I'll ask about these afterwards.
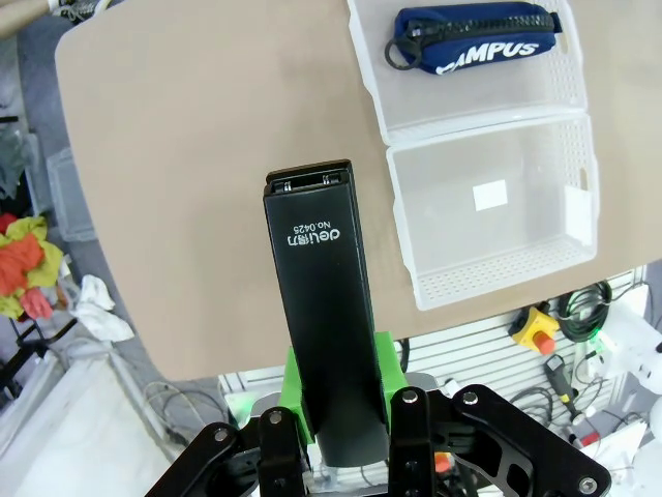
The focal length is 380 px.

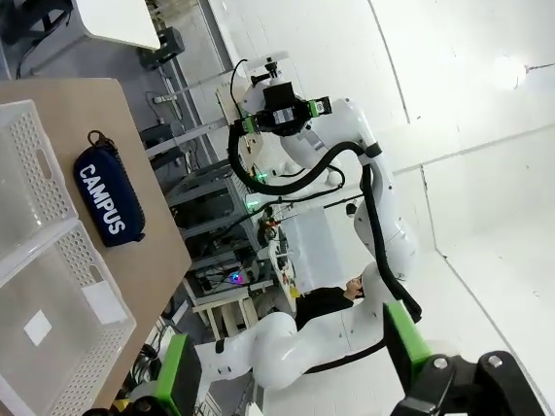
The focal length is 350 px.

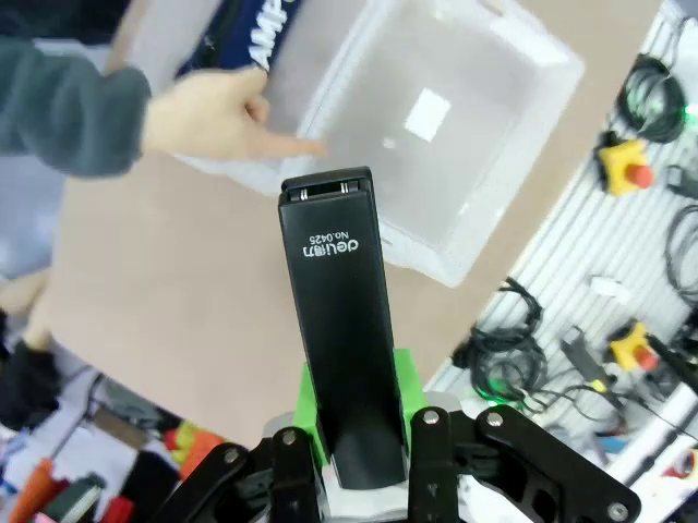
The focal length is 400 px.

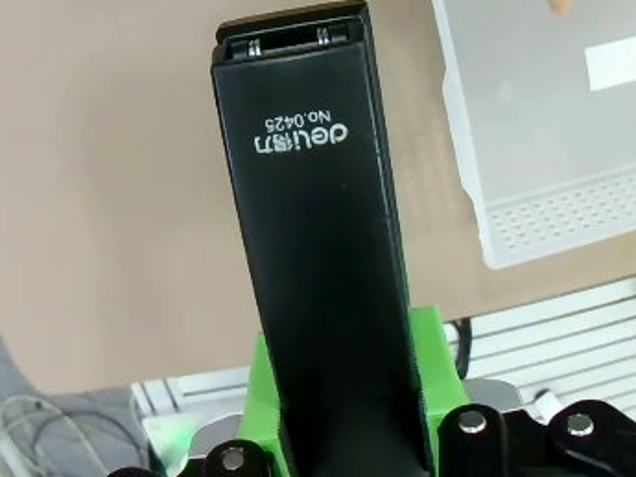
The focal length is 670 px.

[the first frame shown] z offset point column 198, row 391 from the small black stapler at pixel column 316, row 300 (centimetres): 144
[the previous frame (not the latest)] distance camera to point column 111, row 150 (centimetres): 25
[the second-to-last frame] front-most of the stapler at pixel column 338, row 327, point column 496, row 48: stapler at pixel column 338, row 327
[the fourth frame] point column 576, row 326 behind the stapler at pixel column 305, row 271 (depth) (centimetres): 58
